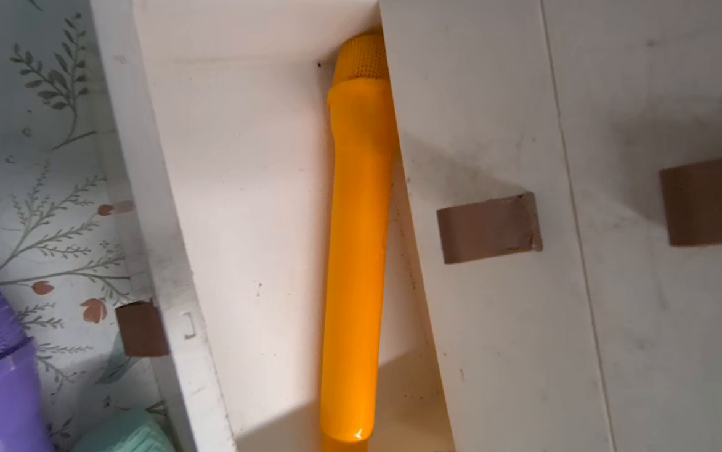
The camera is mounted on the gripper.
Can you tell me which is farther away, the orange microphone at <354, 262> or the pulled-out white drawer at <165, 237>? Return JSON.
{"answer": "orange microphone"}
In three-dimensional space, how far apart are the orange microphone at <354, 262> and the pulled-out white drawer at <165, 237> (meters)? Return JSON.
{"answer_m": 0.116}
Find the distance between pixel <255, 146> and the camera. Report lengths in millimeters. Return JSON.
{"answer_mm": 248}
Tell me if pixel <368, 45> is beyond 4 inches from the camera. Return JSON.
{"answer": true}
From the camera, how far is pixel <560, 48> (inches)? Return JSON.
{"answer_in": 5.9}
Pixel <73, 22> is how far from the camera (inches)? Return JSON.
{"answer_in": 7.6}
